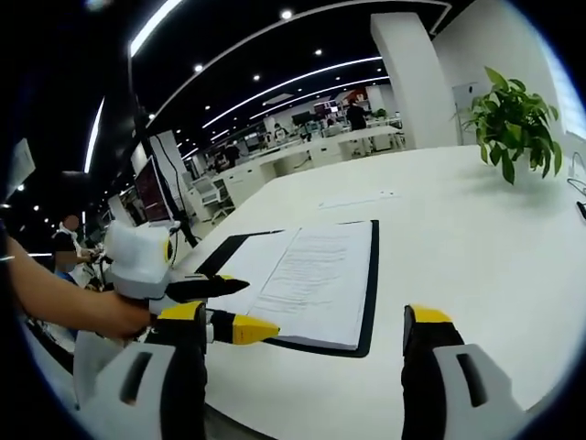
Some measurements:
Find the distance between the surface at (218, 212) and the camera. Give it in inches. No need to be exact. 128 in
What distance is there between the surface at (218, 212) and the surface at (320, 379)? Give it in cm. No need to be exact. 345 cm
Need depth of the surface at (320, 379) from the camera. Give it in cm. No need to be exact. 17 cm
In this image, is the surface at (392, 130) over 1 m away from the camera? Yes
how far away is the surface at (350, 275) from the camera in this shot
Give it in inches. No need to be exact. 12 in
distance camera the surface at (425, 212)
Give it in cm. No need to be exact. 39 cm
